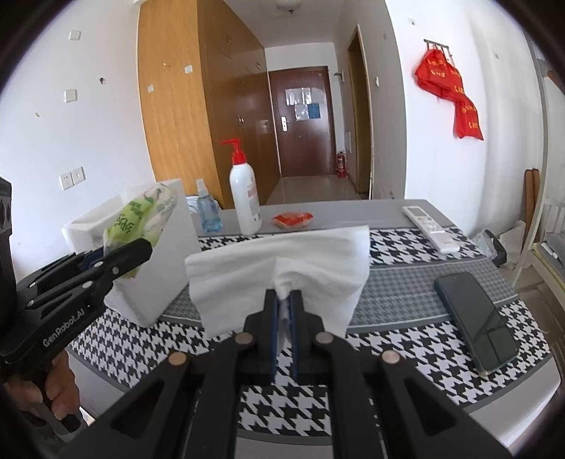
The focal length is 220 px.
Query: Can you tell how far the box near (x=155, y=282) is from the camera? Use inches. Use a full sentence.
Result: The estimated depth of the box near (x=155, y=282) from the camera is 10.3 inches.
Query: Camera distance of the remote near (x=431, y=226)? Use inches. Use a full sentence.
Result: From where the picture was taken, the remote near (x=431, y=226) is about 14.0 inches away.
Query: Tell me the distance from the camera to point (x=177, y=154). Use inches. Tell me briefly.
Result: The camera is separated from point (x=177, y=154) by 54.6 inches.
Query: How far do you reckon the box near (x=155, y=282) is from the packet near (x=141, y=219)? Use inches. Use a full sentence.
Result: In the real scene, the box near (x=155, y=282) and the packet near (x=141, y=219) are separated by 6.1 inches, point to point.
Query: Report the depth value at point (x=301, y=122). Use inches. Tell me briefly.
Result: Point (x=301, y=122) lies at roughly 131.9 inches from the camera.
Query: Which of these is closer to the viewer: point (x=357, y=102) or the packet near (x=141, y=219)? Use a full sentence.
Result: Weighing point (x=357, y=102) against the packet near (x=141, y=219) for camera distance, the nearer is the packet near (x=141, y=219).
